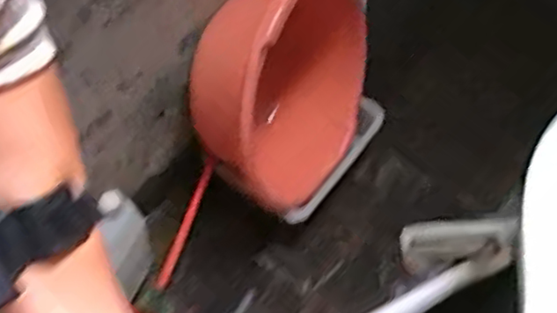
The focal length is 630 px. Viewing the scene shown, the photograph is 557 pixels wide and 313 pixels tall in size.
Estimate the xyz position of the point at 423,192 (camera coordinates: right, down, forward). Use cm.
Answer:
(32.8, 7.9, 143.0)

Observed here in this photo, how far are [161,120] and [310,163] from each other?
0.343 meters

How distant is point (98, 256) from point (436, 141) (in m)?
1.105

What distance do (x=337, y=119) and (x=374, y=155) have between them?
155mm

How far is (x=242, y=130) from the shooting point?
1.080 meters

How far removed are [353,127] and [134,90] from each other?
0.523 m

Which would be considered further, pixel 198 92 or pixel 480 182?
pixel 480 182

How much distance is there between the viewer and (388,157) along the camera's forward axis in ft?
4.853

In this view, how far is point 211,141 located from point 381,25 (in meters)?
0.456

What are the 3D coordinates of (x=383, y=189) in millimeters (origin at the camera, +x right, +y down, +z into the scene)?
(242, 73, 1466)

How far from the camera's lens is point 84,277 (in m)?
0.385

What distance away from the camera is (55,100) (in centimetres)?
37.6

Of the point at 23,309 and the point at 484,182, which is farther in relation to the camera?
the point at 484,182

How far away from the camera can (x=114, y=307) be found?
0.395 meters

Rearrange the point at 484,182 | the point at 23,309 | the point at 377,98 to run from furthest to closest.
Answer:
the point at 377,98, the point at 484,182, the point at 23,309

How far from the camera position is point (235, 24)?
1050mm

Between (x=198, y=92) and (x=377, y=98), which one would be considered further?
(x=377, y=98)

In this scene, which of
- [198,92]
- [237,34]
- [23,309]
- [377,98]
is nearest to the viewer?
[23,309]

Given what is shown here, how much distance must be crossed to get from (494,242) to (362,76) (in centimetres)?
61.1

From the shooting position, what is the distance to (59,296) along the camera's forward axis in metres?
0.377

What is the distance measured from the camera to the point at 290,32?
135.3 cm

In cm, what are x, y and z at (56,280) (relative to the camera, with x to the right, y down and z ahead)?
(-12.9, 7.0, 37.5)

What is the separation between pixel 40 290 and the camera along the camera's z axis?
1.219ft
